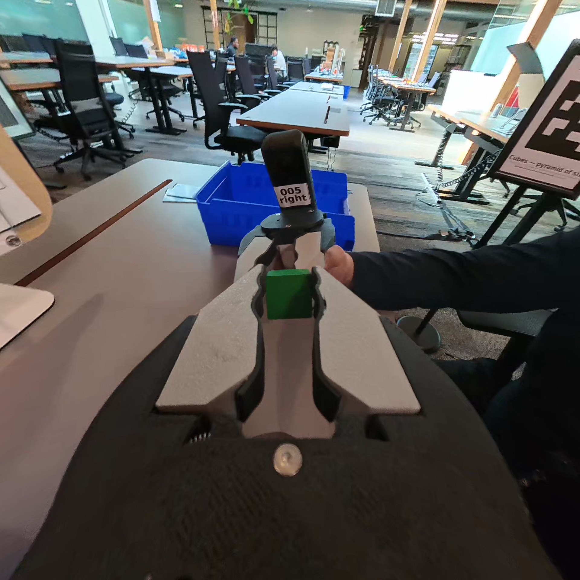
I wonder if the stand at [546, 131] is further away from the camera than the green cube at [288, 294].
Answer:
Yes.
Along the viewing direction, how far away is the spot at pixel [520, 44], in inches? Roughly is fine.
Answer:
Around 61 in.
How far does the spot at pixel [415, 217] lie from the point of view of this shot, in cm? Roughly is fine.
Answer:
Around 238 cm.
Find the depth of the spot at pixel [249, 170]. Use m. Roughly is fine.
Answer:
Around 0.58 m.
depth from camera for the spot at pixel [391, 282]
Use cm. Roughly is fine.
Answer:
Around 37 cm.
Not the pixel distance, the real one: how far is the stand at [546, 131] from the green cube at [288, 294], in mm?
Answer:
Around 987 mm.
